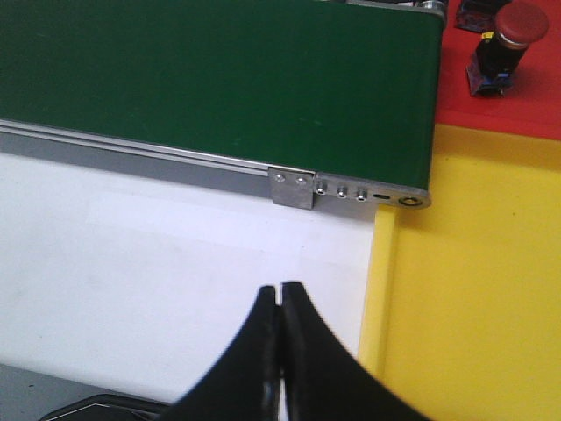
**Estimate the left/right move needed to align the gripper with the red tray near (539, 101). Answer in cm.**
22.5cm to the right.

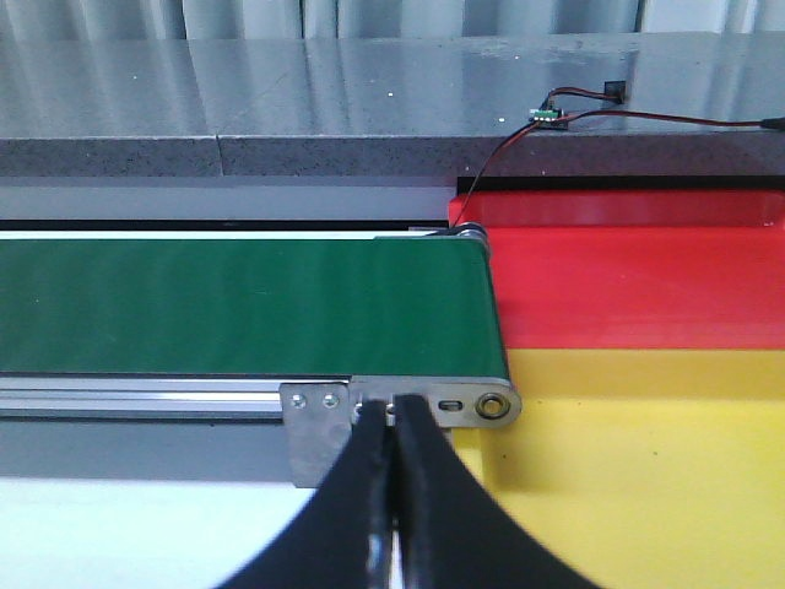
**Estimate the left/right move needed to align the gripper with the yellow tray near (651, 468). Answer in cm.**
13.4cm to the right.

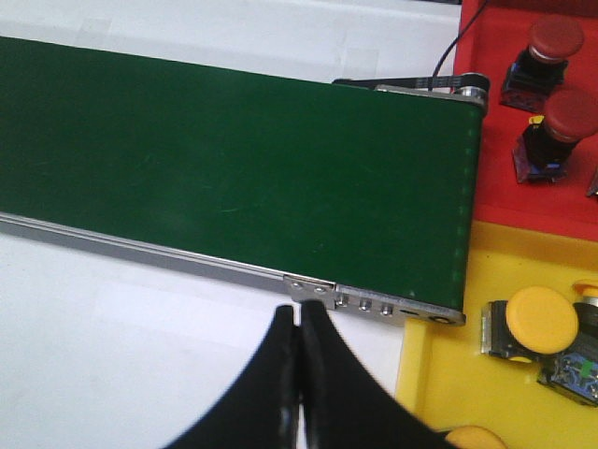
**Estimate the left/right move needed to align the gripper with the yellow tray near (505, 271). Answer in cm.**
15.5cm to the right.

